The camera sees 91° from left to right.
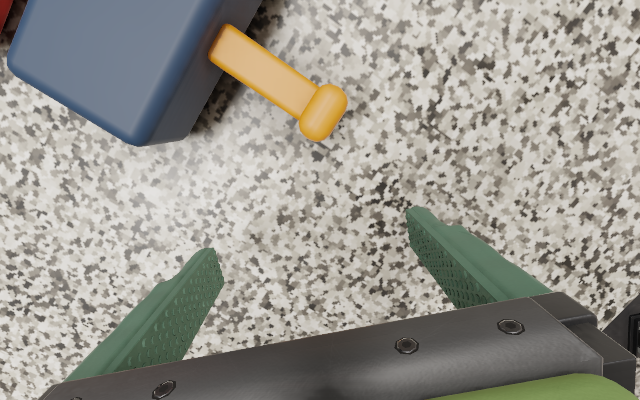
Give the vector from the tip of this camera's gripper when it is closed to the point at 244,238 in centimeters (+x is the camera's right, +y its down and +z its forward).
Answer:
(-4.9, 0.0, 4.0)

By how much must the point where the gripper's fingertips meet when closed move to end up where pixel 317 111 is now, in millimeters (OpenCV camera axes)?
(3, -70, -30)

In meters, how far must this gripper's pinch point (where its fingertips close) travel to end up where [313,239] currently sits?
0.04

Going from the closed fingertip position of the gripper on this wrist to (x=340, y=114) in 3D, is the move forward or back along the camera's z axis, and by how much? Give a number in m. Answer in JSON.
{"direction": "back", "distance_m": 0.027}

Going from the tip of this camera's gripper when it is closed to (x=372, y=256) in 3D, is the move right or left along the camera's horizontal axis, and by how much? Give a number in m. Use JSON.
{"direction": "right", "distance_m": 0.042}

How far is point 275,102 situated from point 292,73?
0.65 inches

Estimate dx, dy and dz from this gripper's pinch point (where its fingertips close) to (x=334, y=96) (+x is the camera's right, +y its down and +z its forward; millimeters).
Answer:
(11, -77, -32)

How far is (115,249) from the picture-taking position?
8.83 inches

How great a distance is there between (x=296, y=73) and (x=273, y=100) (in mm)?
17

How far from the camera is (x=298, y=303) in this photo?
237 mm

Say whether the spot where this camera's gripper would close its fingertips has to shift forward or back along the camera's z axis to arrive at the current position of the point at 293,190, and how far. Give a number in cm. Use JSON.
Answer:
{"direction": "forward", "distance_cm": 3.2}

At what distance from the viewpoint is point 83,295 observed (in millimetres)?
233

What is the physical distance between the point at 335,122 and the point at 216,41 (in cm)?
6.9

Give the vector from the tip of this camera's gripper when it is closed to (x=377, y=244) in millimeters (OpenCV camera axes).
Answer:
(45, 5, 42)

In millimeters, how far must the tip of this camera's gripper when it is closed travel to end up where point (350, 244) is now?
50

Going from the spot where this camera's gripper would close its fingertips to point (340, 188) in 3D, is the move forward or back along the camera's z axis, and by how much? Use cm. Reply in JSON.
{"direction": "forward", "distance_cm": 3.2}

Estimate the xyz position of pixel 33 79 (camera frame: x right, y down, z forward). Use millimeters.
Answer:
(-128, -54, 141)

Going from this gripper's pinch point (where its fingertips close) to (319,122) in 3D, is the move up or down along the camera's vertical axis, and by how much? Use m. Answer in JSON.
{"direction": "up", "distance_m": 0.065}

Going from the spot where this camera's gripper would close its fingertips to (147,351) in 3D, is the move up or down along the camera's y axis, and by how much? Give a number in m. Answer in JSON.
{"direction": "down", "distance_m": 0.024}

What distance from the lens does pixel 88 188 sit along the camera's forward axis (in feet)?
0.70
